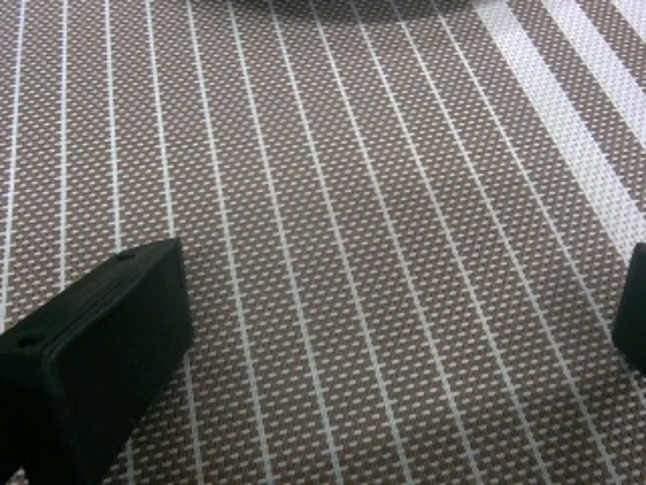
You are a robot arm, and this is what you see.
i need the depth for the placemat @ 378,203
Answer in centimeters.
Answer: 11.0cm
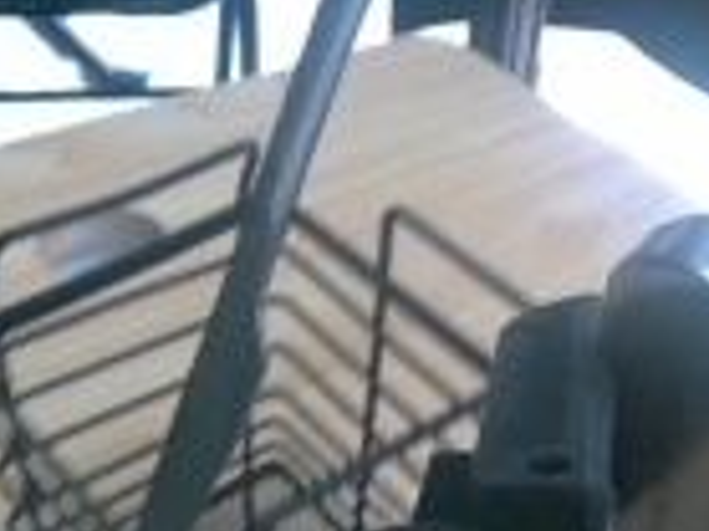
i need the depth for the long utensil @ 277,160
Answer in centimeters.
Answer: 26.5cm
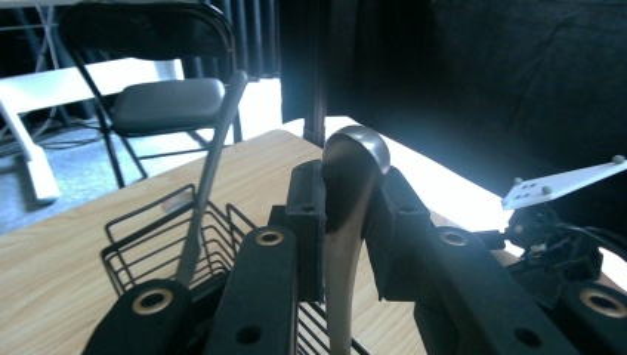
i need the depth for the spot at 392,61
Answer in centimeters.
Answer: 129.8cm
